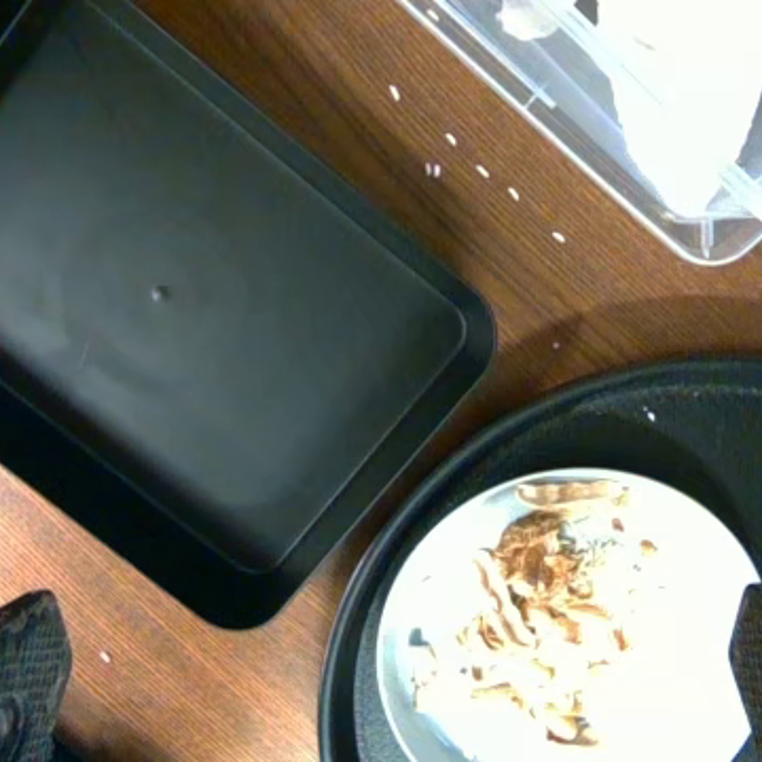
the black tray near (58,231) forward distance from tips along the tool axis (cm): 25
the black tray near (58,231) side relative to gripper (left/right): left
